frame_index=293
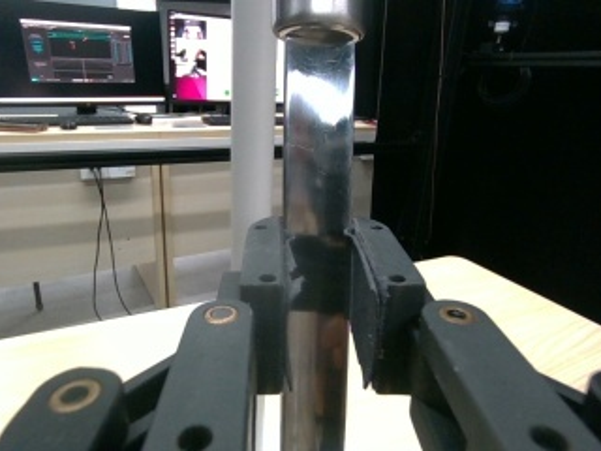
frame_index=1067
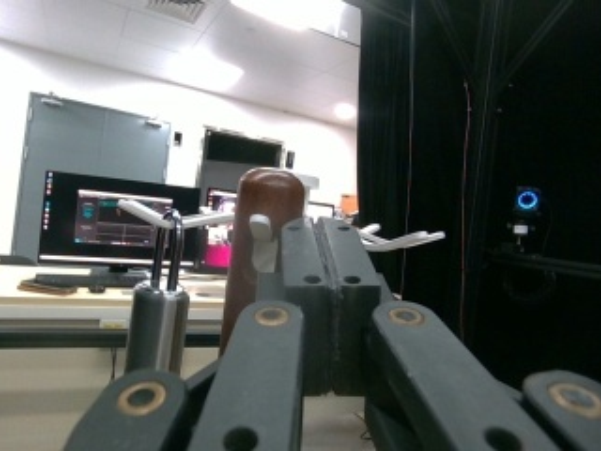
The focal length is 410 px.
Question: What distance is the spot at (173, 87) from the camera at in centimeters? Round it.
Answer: About 414cm

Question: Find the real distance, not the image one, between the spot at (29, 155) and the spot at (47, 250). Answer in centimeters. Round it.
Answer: About 268cm

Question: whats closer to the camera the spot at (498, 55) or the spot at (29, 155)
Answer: The spot at (498, 55)

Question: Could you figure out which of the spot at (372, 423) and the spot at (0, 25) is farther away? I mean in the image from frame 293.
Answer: The spot at (0, 25)

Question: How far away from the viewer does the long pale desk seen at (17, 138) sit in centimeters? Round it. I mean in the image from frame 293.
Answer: About 107cm

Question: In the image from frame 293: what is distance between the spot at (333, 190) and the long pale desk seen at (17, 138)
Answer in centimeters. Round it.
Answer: About 128cm

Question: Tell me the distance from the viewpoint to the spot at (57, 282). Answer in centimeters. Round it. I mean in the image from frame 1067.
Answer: About 132cm

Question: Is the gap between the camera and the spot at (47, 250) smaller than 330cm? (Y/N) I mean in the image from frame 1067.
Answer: Y

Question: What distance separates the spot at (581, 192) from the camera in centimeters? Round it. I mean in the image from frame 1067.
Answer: About 118cm

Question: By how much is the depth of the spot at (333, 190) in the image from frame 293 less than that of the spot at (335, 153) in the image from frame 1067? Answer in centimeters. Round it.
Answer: 477cm

